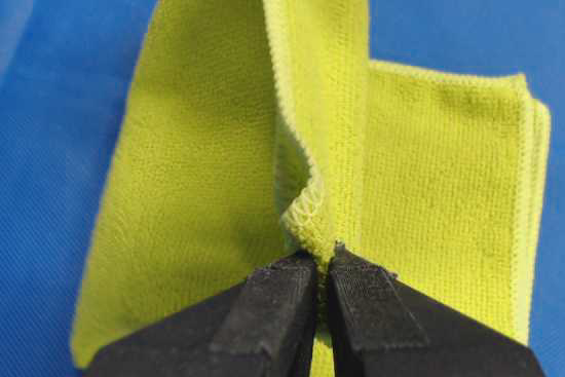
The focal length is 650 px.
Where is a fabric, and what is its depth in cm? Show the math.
Location: (407, 164)
Endpoints: (107, 183), (542, 183)
Size in pixels = 542 − 107 = 435 px
Real size ≈ 13.0 cm
Distance = focal length × real size / size in pixels = 650 × 13.0 / 435 = 19.4 cm
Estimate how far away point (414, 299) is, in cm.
10.3
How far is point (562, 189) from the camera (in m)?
0.213
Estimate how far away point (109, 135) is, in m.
0.216
